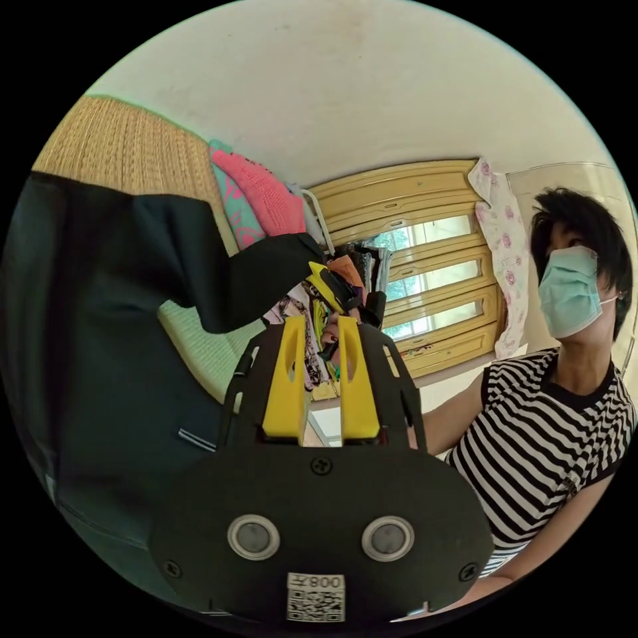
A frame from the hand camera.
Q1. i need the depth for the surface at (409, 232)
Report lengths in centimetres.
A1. 124.0

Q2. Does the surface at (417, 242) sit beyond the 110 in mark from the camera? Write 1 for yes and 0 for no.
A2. 0

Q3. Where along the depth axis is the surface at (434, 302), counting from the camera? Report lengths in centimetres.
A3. 145.1

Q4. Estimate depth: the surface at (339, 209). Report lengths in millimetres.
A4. 1188

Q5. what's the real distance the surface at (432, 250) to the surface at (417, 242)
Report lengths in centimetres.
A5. 15.6

